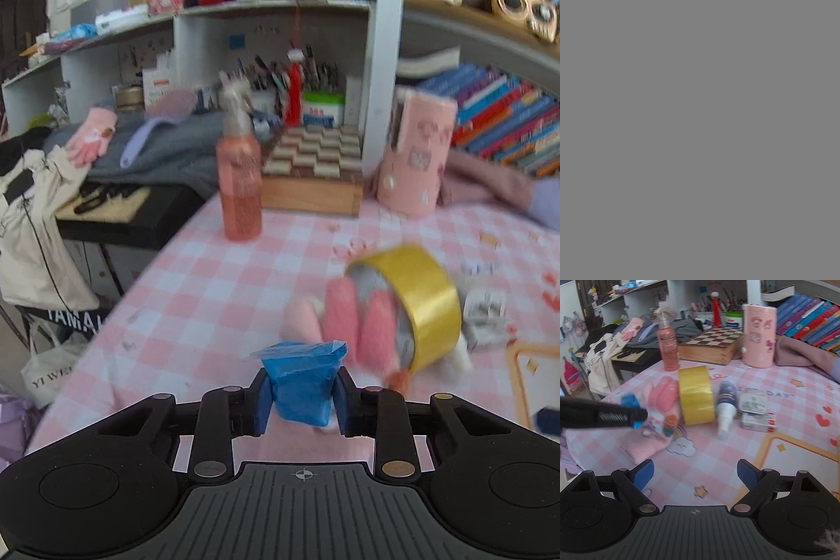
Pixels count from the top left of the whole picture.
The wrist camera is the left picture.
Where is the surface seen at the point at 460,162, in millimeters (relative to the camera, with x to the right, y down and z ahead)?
(291, -199, 442)

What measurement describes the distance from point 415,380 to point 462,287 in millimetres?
92

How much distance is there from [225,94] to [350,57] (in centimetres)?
57.0

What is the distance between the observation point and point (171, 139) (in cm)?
45.0

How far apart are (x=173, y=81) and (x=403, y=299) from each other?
70.5 cm

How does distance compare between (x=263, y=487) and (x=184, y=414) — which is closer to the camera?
(x=263, y=487)

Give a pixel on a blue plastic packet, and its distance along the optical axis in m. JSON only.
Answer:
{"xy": [302, 383], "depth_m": 0.120}

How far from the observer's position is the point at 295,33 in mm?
631

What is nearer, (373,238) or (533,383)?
(533,383)

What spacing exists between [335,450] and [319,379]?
9.6 centimetres

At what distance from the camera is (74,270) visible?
1.493ft

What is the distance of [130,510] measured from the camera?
43 millimetres

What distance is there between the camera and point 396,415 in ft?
0.257

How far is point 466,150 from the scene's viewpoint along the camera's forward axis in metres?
0.529

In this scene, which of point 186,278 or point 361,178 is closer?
point 186,278

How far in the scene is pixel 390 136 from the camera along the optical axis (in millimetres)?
355

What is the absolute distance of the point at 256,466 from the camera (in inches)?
2.32

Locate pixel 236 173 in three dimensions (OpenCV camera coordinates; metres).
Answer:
(-0.043, -0.102, 0.297)
